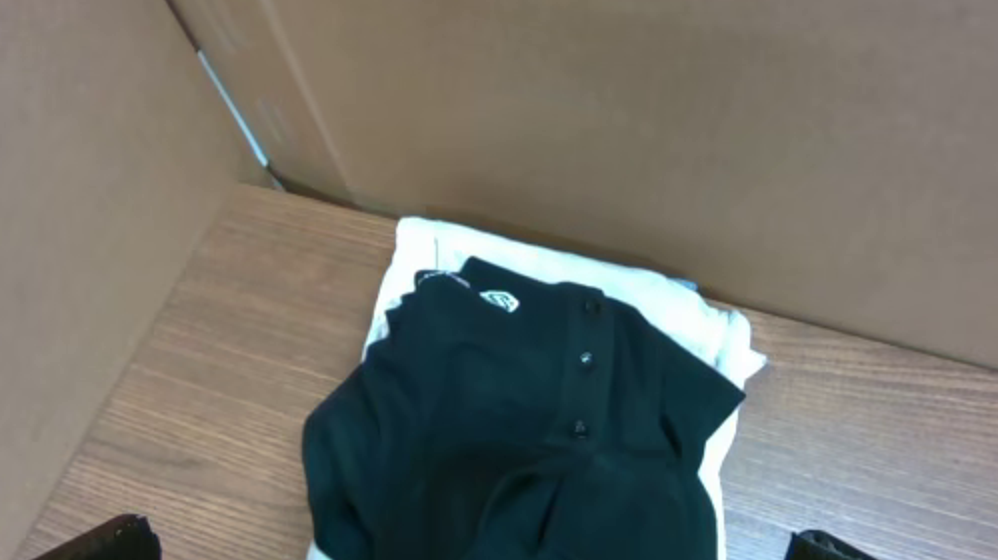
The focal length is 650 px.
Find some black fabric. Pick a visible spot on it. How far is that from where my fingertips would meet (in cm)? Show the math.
Where the fingertips would meet: pixel (469, 553), depth ≈ 9.5 cm
Black fabric: pixel (517, 425), depth ≈ 35.1 cm
Ahead = object depth - fingertip depth = 35.1 - 9.5 = 25.6 cm
Right of the fingertips ≈ 2.3 cm
Down from the fingertips ≈ 2.1 cm
Straight-line distance = √(ahead² + right² + down²) = √(25.6² + 2.3² + 2.1²) = 25.8 cm
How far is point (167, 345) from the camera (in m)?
0.558
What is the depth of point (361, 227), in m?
0.596
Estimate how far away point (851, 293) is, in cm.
47.0
